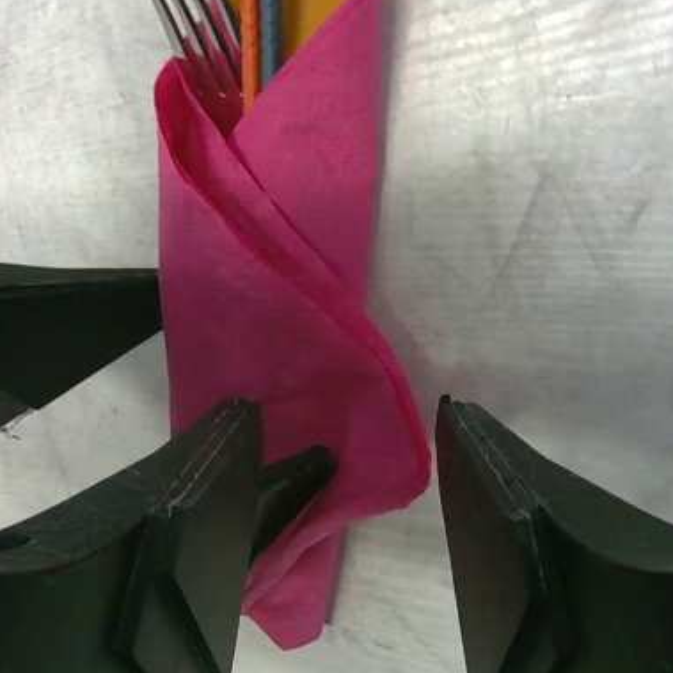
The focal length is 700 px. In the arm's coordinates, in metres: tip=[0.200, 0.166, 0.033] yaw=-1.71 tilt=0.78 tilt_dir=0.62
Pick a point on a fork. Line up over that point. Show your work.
Fork: pixel (197, 16)
Where the gripper would land: (389, 370)
Offset right in the image ≈ -0.067 m
Offset up in the image ≈ 0.081 m
Image right, in the arm's axes = (cos(yaw), sin(yaw)) = (cos(-1.71), sin(-1.71)) = (-0.139, -0.990)
Image up, in the arm's axes = (-sin(yaw), cos(yaw)) = (0.990, -0.139)
Move = offset right * image right + offset up * image up = -0.067 * (-0.139, -0.990) + 0.081 * (0.990, -0.139) = (0.090, 0.055) m
Target = tip + move = (0.200, 0.166) + (0.090, 0.055) = (0.290, 0.221) m
Distance to move = sqrt(0.090^2 + 0.055^2) = 0.105 m
Lined up already (within 0.02 m)? 0.105 >= 0.02, so no
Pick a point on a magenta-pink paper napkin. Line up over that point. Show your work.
Magenta-pink paper napkin: pixel (269, 199)
Where the gripper would land: (389, 370)
Offset right in the image ≈ -0.034 m
Offset up in the image ≈ 0.038 m
Image right, in the arm's axes = (cos(yaw), sin(yaw)) = (cos(-1.71), sin(-1.71)) = (-0.139, -0.990)
Image up, in the arm's axes = (-sin(yaw), cos(yaw)) = (0.990, -0.139)
Move = offset right * image right + offset up * image up = -0.034 * (-0.139, -0.990) + 0.038 * (0.990, -0.139) = (0.042, 0.028) m
Target = tip + move = (0.200, 0.166) + (0.042, 0.028) = (0.242, 0.194) m
Distance to move = sqrt(0.042^2 + 0.028^2) = 0.050 m
Lined up already (within 0.02 m)? 0.050 >= 0.02, so no
